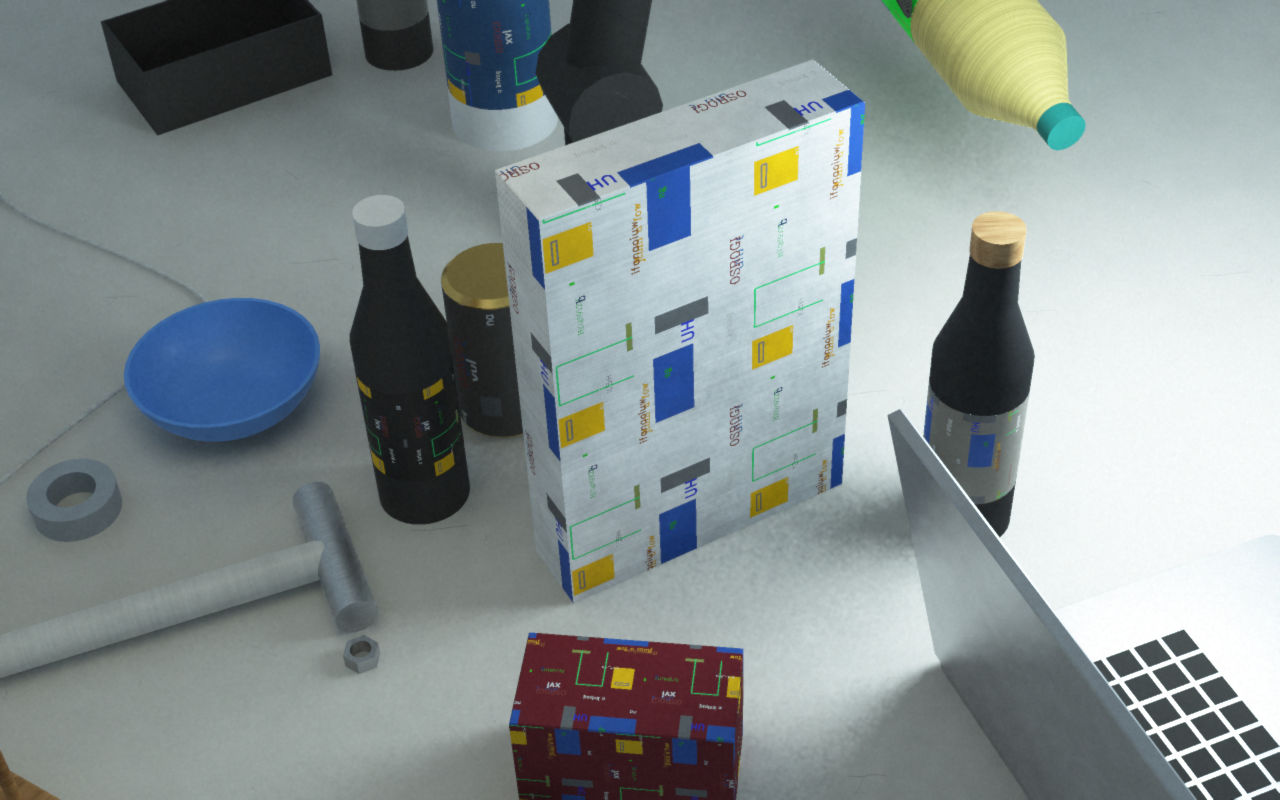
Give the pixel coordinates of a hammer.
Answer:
(215,592)

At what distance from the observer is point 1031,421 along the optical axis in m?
1.226

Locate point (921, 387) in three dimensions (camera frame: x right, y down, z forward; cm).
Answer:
(19.5, -0.9, 125.5)

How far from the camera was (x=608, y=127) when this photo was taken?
4.197 feet

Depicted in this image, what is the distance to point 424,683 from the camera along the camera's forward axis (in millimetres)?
1081

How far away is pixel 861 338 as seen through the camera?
1.294 m

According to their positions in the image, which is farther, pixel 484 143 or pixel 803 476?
pixel 484 143

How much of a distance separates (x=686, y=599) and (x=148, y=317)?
483 millimetres

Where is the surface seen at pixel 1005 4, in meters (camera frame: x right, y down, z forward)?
(0.262, -0.284, 1.304)

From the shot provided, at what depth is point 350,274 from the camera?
53.82 inches

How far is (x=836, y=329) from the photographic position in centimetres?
109.0

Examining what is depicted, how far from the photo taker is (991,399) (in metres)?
1.057

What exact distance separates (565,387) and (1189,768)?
404mm

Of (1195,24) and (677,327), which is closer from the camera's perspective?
(677,327)

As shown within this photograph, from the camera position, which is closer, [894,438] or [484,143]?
[894,438]

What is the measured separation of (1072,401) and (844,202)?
0.986ft

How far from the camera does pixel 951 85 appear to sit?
4.373 feet

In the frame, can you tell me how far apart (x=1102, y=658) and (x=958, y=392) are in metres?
0.177
